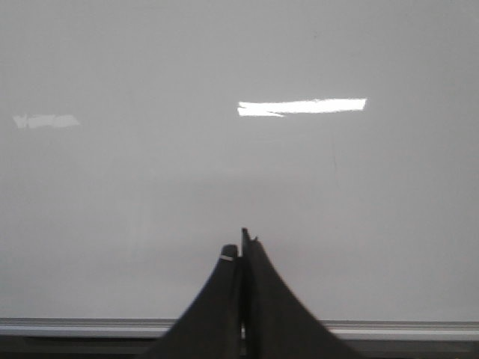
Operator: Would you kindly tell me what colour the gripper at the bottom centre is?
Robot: The gripper is black.
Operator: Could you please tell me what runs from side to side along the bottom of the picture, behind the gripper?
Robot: It is a long, straight metal rail.
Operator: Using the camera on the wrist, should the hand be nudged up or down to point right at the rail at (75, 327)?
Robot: I'd say down.
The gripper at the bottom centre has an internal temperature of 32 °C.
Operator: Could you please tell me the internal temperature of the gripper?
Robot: 32 °C
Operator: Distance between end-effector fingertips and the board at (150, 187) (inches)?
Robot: Close to 10.1 inches.
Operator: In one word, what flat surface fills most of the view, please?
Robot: Whiteboard
